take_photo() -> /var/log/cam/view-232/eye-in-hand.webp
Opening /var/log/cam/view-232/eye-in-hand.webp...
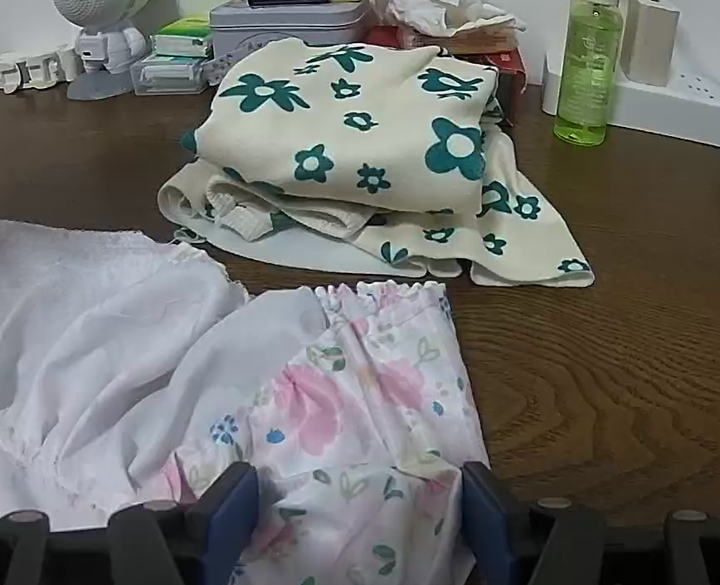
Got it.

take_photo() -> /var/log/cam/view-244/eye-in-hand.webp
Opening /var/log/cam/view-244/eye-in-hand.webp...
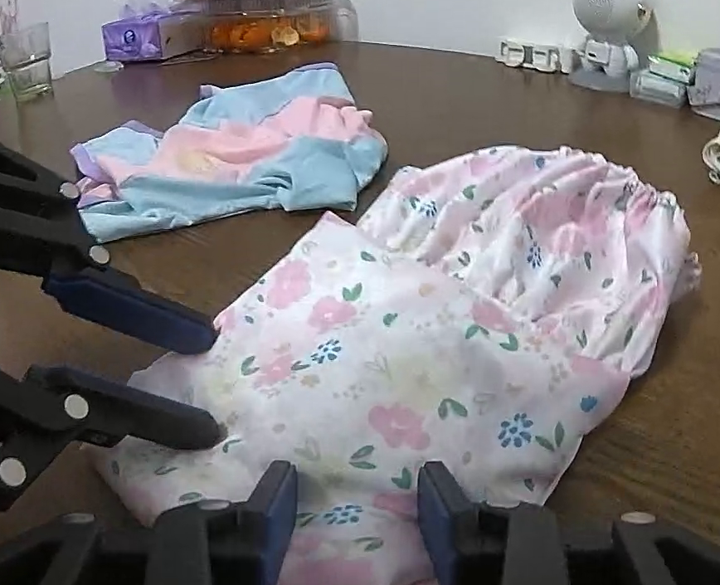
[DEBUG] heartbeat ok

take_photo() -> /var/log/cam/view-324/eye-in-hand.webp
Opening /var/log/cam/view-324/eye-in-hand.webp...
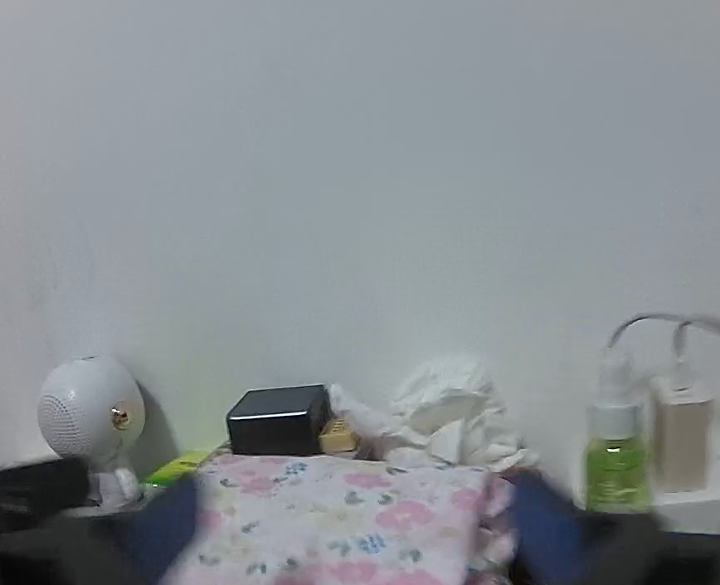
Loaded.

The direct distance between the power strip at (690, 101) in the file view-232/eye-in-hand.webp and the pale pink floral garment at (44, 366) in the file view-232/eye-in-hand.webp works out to 0.388m.
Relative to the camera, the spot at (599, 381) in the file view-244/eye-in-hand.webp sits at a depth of 0.175m.
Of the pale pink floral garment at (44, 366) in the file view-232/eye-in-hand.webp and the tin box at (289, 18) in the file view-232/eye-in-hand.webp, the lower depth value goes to the pale pink floral garment.
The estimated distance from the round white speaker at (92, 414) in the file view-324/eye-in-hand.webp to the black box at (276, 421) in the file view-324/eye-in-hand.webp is 0.150m.
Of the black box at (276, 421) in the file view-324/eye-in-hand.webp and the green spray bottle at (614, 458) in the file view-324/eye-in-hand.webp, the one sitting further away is the black box.
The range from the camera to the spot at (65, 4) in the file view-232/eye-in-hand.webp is 0.399m.
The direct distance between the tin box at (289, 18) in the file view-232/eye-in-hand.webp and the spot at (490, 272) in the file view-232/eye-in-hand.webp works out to 0.242m.
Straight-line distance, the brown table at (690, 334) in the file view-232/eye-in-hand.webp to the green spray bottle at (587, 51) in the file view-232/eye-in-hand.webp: 0.189m.
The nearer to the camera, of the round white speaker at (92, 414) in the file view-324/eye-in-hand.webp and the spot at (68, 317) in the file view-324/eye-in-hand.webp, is the round white speaker at (92, 414) in the file view-324/eye-in-hand.webp.
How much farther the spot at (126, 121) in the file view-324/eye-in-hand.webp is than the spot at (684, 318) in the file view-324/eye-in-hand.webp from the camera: 0.089m.
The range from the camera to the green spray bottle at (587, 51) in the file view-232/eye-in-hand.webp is 0.323m.
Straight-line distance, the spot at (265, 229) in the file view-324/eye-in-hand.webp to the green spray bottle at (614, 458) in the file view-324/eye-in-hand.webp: 0.256m.
